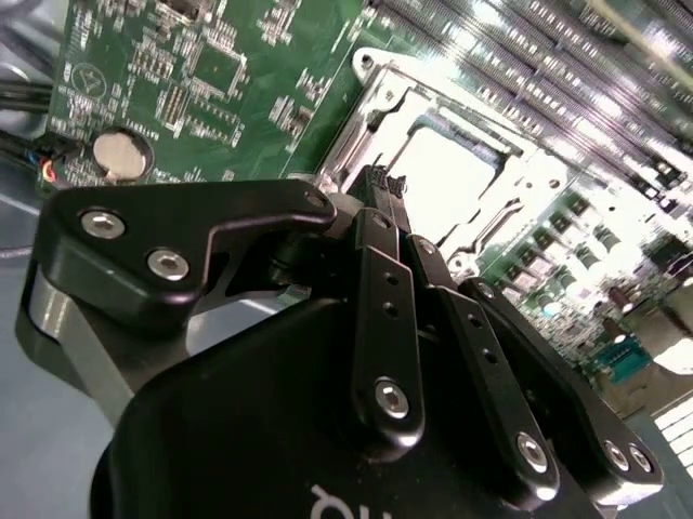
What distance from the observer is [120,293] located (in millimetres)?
69

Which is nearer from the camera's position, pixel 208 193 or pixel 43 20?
pixel 208 193

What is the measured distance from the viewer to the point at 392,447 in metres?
0.06

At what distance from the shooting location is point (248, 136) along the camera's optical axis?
0.557ft

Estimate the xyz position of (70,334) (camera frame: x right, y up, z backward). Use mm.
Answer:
(-47, -13, -74)

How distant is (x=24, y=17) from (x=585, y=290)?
0.27 metres

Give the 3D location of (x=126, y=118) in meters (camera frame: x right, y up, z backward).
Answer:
(-0.085, 0.054, -0.166)

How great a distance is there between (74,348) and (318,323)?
0.143 feet

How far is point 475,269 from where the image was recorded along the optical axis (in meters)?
0.21

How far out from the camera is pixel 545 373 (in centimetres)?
10.4

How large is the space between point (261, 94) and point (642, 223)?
0.17 metres

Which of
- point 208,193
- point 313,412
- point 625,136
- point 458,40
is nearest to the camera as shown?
point 313,412

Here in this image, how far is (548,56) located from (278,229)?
0.385ft

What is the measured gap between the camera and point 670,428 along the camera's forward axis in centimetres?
20.7

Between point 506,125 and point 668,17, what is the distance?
0.06 meters

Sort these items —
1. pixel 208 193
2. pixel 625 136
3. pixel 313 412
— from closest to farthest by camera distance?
pixel 313 412 → pixel 208 193 → pixel 625 136

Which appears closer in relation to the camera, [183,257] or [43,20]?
[183,257]

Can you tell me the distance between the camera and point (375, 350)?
0.246 feet

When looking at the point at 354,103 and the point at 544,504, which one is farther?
the point at 354,103

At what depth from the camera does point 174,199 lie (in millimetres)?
88

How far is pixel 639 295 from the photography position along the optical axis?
0.704 feet

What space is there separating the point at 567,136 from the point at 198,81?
14.4 centimetres

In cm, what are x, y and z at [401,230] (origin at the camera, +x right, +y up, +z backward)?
(1.8, 0.8, -13.5)
